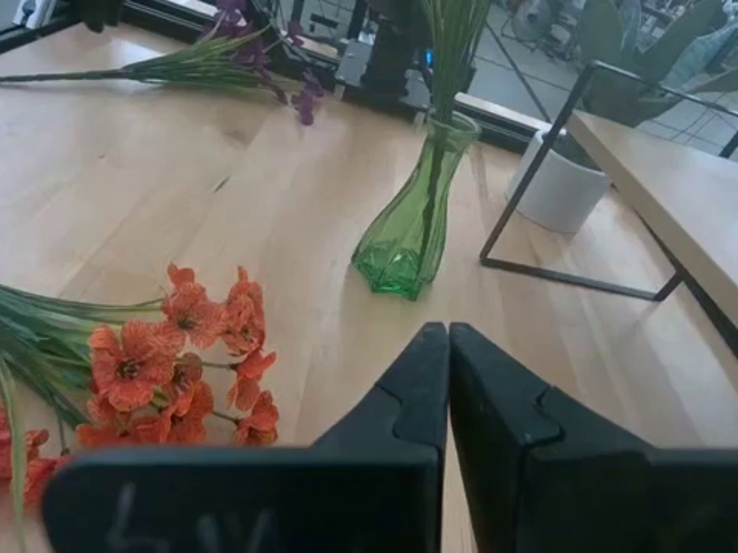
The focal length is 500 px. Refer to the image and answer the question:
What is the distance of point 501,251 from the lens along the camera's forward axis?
457 millimetres

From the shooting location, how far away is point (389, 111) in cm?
63.9

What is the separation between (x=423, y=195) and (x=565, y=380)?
16.5 centimetres

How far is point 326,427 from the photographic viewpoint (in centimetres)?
26.6

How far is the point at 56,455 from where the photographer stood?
214 mm

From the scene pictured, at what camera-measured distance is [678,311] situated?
1.543 feet

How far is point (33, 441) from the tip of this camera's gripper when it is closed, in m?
0.187

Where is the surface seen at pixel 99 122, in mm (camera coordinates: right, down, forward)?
(-224, -129, 429)

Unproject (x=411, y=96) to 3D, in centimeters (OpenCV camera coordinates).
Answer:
(5.5, -23.0, 63.4)

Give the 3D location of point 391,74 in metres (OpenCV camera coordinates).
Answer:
(0.029, -0.252, 0.621)

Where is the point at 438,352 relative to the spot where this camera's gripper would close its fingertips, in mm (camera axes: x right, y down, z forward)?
(-4, -4, -15)

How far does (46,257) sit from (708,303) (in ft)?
1.884

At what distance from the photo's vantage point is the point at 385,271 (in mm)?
362

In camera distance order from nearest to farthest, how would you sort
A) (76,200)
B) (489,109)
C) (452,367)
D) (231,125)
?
(452,367)
(76,200)
(231,125)
(489,109)

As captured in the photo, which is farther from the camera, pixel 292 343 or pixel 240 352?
pixel 292 343

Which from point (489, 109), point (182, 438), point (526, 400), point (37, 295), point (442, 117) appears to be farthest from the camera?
point (489, 109)

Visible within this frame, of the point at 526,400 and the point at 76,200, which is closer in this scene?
the point at 526,400

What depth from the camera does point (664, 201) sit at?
25.3 cm

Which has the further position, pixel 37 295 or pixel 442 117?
pixel 442 117

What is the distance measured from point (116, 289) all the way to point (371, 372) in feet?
0.512

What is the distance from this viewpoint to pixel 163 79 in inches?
19.73

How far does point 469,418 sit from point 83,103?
477mm

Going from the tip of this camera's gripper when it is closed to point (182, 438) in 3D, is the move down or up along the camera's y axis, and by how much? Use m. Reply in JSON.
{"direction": "down", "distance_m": 0.049}

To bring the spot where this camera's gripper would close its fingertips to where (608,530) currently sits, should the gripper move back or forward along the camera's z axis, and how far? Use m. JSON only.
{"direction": "back", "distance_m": 0.067}

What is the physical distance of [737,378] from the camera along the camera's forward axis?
41.1cm

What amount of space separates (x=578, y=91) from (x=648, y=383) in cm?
22.6

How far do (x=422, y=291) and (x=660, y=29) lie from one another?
1.017 feet
